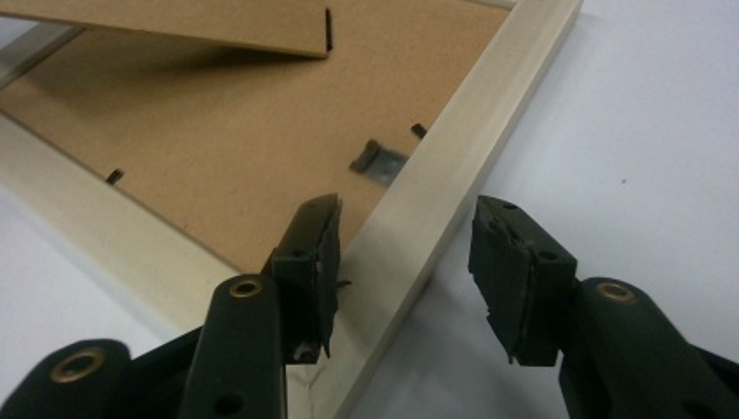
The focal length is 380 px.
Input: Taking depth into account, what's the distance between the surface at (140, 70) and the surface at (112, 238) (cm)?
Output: 11.1
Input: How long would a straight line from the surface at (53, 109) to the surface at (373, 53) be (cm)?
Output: 15.8
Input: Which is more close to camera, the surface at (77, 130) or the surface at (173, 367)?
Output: surface at (173, 367)
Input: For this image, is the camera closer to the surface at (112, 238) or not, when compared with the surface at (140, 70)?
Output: Yep.
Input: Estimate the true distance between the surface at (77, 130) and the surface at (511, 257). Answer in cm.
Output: 19.6
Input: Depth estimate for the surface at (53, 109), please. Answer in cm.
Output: 18.3
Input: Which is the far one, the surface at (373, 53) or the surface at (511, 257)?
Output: surface at (373, 53)
